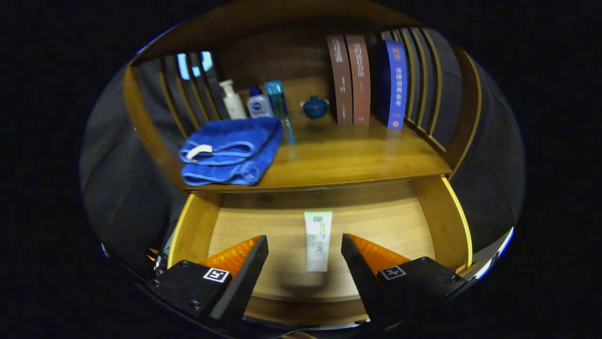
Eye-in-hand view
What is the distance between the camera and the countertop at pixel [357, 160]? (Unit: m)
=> I'd say 0.245 meters.
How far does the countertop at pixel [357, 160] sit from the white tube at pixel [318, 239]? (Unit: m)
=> 0.181 meters
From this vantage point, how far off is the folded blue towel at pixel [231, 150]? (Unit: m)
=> 0.229 meters from the camera.
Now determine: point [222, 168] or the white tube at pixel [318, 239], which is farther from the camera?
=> The white tube at pixel [318, 239] is further.
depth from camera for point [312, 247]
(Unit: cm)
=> Looks like 25.9 centimeters.
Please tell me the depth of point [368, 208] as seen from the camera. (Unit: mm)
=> Approximately 297 millimeters.
